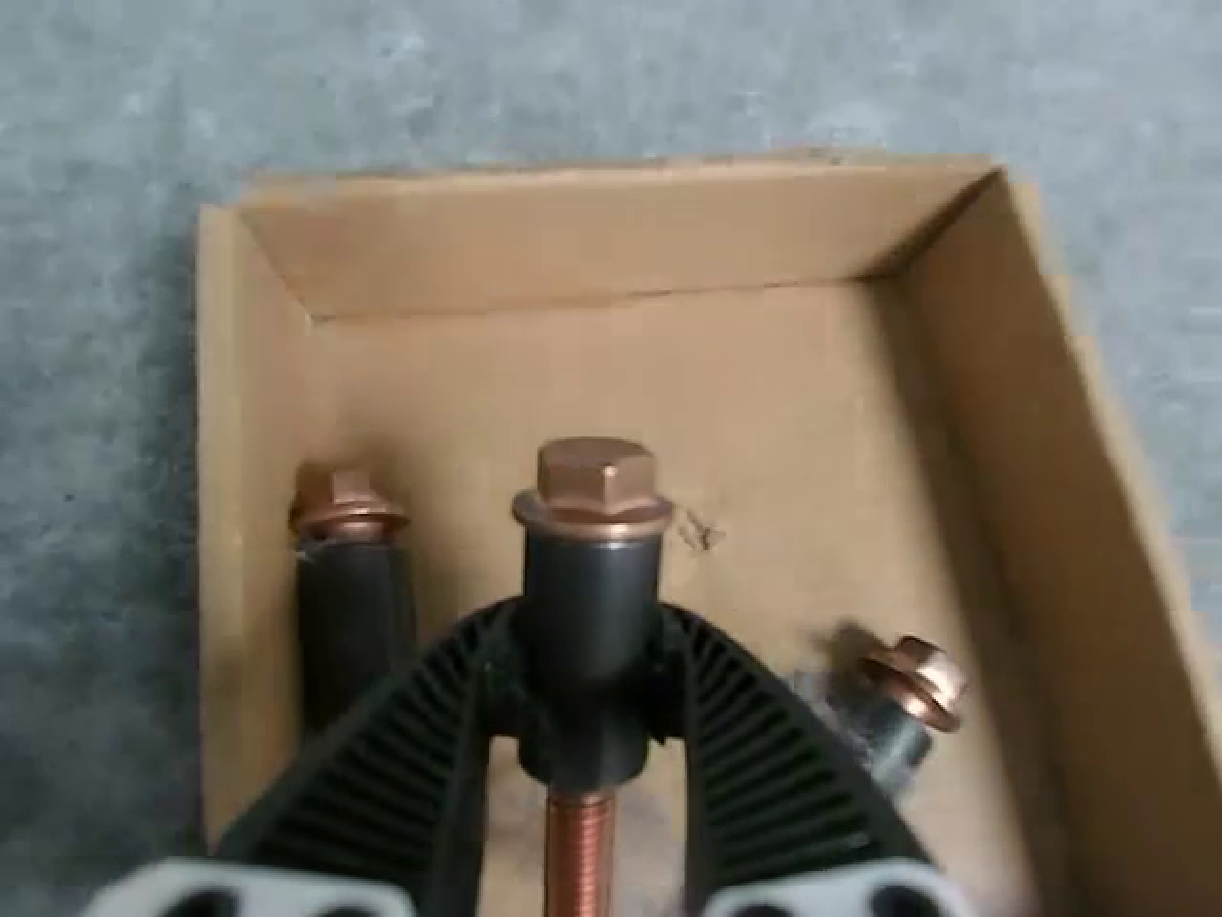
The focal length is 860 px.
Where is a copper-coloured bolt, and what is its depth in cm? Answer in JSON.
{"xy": [913, 669], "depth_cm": 16.1}
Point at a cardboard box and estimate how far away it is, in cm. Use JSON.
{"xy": [846, 358], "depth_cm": 20.2}
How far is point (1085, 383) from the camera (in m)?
0.161
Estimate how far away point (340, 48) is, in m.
0.216
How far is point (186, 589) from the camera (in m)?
0.164
